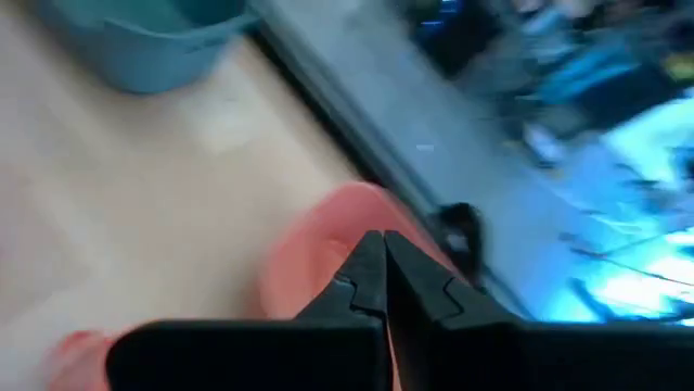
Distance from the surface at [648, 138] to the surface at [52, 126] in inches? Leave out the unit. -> 149.7
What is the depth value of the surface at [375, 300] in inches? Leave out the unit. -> 2.6
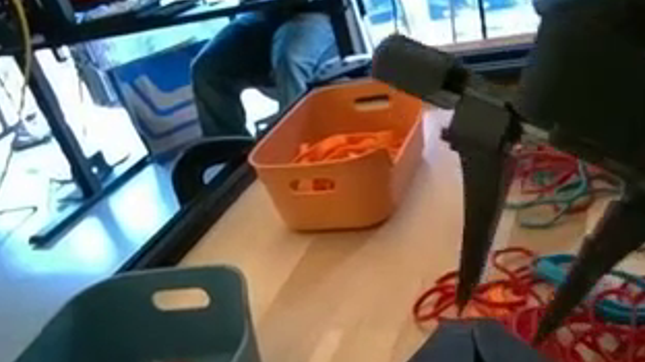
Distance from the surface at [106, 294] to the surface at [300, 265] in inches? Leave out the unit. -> 5.0
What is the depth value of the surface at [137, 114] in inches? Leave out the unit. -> 123.2
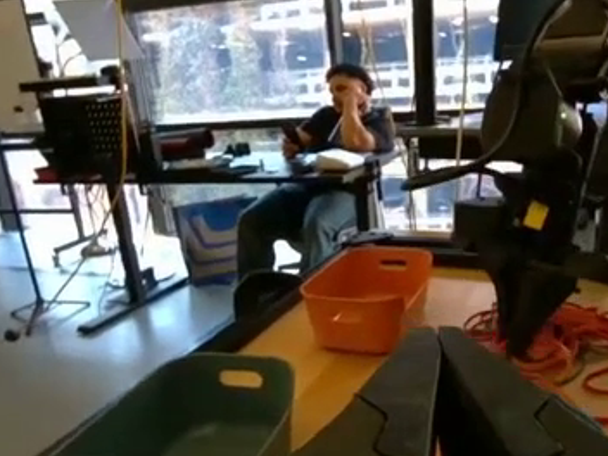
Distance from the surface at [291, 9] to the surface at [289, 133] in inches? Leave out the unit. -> 39.4
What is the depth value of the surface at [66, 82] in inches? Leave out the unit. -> 95.7
